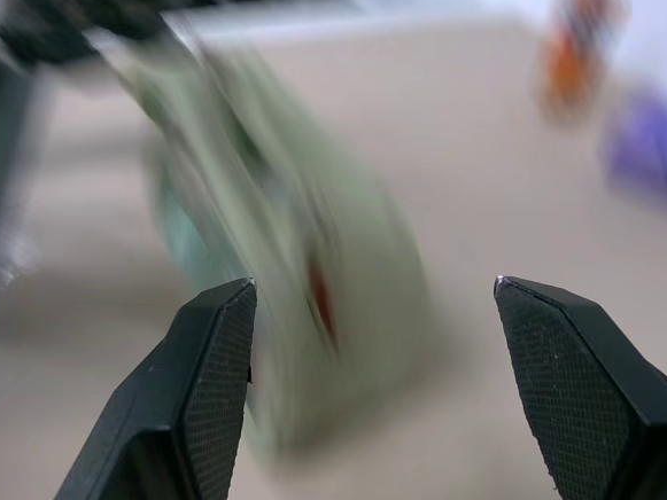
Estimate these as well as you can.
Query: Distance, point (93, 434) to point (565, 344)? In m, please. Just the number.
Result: 0.072
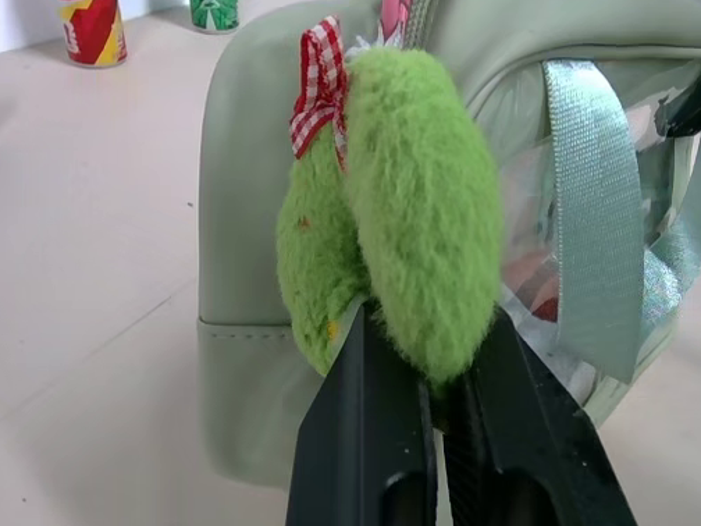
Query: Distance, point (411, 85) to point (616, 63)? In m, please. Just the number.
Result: 0.077
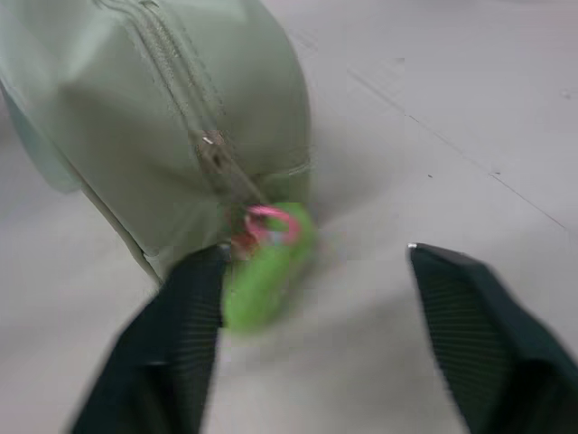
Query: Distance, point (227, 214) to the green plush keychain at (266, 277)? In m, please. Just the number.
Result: 0.032
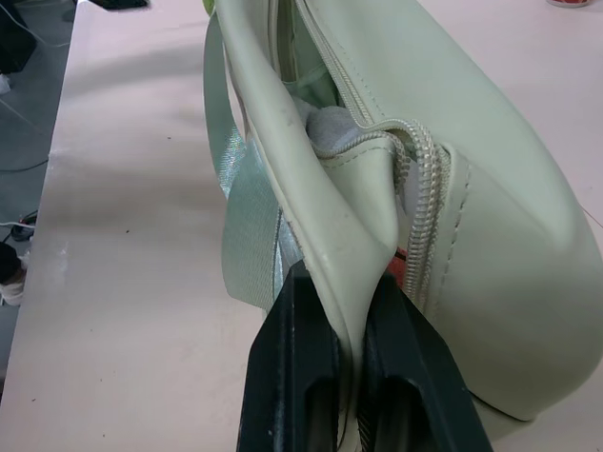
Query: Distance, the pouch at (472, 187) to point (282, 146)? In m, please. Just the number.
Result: 0.040
